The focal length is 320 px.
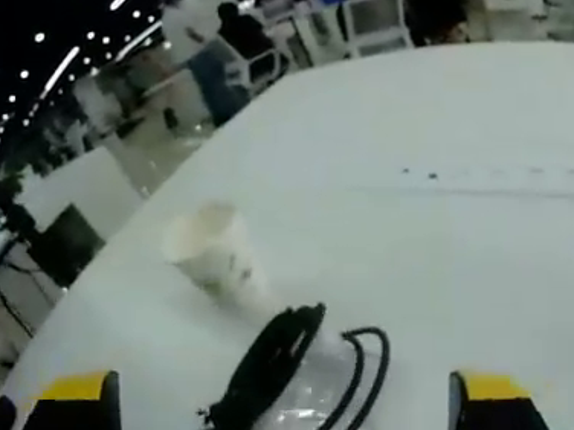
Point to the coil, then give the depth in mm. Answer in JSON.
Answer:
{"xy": [266, 371], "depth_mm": 154}

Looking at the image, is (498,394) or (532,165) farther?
(532,165)

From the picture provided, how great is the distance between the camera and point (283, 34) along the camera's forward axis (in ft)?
10.086

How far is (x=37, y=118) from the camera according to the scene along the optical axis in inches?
151.36

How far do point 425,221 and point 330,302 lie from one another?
111 mm

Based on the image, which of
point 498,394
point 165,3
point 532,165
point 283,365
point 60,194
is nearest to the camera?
point 498,394

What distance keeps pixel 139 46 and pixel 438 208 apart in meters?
5.567

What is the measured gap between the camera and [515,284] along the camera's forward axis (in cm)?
18.4

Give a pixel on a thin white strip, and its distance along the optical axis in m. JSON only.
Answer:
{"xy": [519, 183], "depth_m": 0.250}

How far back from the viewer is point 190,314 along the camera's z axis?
29.5cm

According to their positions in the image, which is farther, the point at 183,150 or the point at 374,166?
the point at 183,150

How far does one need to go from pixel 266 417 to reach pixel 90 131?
5.695m

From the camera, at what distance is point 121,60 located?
4411 mm

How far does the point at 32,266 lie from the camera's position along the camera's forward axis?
51.10 inches

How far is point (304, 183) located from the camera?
0.397 meters

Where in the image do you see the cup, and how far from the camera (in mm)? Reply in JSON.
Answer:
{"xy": [216, 252], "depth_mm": 230}

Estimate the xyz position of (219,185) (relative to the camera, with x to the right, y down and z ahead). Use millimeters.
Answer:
(-105, -47, 496)

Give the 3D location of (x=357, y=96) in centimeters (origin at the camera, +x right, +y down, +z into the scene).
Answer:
(13.3, -22.3, 57.0)

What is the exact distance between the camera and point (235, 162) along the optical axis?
53.9cm

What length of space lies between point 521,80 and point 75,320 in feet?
2.584
